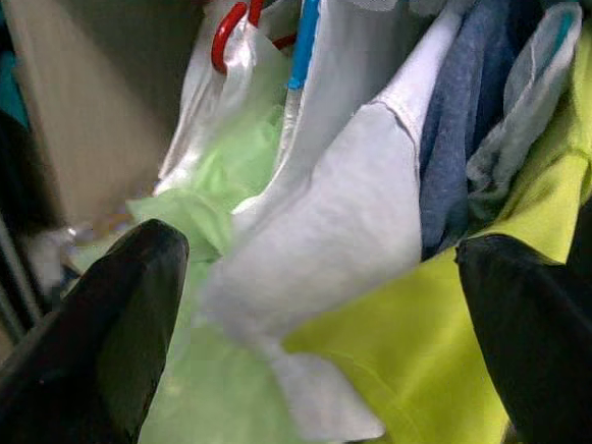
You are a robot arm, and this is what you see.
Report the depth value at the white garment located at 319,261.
19.9 centimetres
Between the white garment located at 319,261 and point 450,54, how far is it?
10.9 centimetres
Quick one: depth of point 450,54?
17.8 centimetres
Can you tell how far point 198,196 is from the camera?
29.5 centimetres
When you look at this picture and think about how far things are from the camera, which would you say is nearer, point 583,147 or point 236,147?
point 583,147
